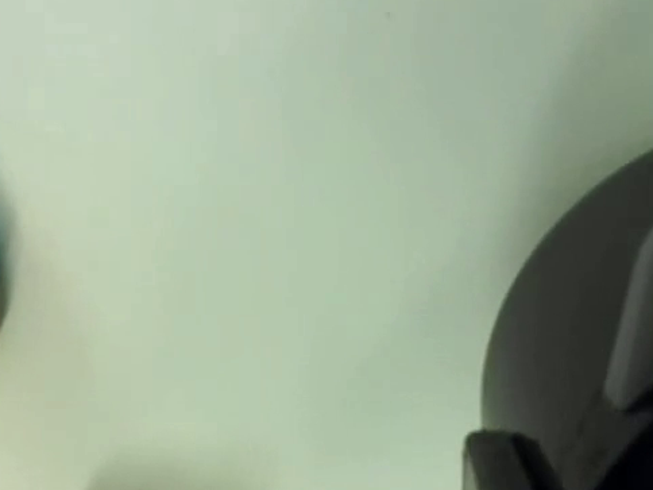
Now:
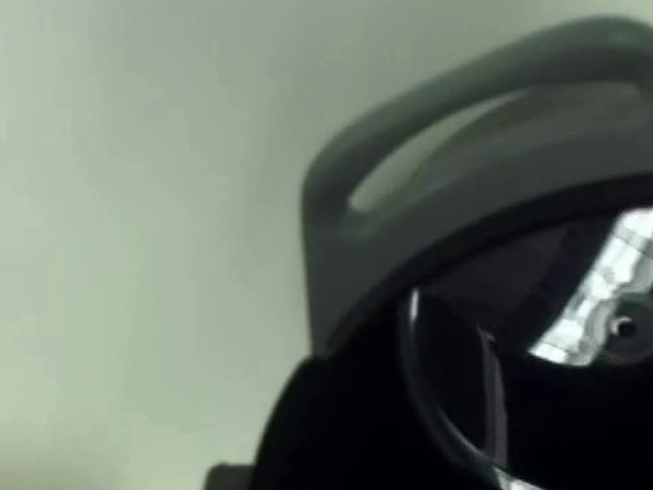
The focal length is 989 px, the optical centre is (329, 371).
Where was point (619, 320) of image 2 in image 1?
moved
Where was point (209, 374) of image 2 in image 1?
[361, 413]
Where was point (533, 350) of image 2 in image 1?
moved
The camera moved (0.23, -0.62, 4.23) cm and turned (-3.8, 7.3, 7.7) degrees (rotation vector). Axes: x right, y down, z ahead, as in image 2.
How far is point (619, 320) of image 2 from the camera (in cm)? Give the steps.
Match in image 1: it moved, so can't triangulate
Depth by eye: about 20.3 cm
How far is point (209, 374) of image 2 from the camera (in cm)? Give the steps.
Match in image 1: (361, 413)
Lens distortion: small
With the camera's turn undone = (361, 413) rotated by (3.8, -7.3, -7.7) degrees = (236, 351)
Parallax in x = 236 - 209 = 27 px
Pixels from centre = 236 - 329 = -93 px
Depth = (focal length * move right - pixels from centre * move ahead) / parallax = (989 * 0.23 - (-93) * 4.23) / 27 = (227.47 - (-393.39)) / 27 = 620.86 / 27 = 23.0 cm
